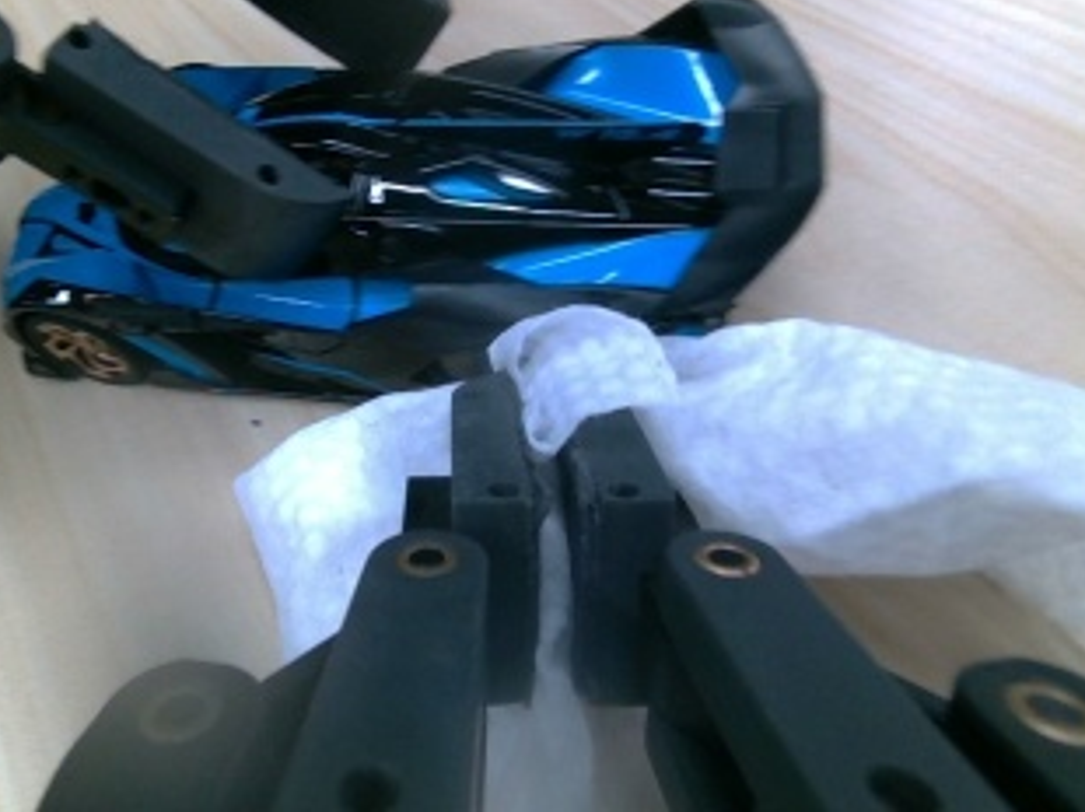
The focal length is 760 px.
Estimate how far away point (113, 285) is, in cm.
12.7
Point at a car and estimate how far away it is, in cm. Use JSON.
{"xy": [575, 173], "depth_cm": 11.3}
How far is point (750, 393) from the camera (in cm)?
8.5
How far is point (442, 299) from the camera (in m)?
0.109
